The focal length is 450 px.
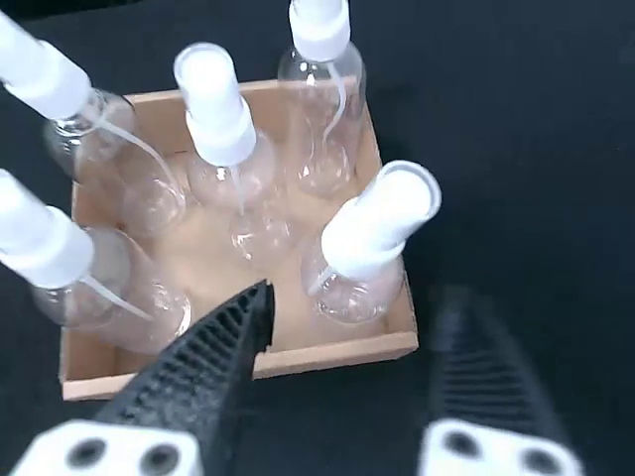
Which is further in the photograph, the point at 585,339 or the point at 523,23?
the point at 523,23

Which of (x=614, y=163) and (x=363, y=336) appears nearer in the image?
(x=363, y=336)

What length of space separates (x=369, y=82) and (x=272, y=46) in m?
0.074

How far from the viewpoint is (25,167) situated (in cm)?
30.1

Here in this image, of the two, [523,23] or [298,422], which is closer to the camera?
[298,422]

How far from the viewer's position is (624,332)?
24.3 centimetres

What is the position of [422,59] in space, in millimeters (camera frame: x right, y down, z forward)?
(74, -117, 304)

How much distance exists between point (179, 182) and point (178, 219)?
0.97 inches

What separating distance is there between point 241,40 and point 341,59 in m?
0.154

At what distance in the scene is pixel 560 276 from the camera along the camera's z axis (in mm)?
255

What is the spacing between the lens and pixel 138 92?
0.305 meters

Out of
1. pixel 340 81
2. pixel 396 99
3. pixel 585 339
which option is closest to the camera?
pixel 340 81

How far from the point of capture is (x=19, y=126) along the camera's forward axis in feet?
1.037

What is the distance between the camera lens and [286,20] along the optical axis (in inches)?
12.61

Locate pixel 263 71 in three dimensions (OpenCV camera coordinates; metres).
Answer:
(-0.034, -0.110, 0.307)

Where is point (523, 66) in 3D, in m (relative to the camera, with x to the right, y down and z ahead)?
(0.140, -0.111, 0.301)

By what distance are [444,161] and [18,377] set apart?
275 mm

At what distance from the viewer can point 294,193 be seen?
0.278 meters

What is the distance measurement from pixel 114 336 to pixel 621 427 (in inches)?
9.75

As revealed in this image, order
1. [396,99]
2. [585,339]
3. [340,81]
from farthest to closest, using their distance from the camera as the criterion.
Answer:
[396,99]
[585,339]
[340,81]

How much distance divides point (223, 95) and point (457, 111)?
0.198 meters

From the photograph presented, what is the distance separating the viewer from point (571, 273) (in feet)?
0.840

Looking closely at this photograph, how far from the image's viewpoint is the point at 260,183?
0.184 metres
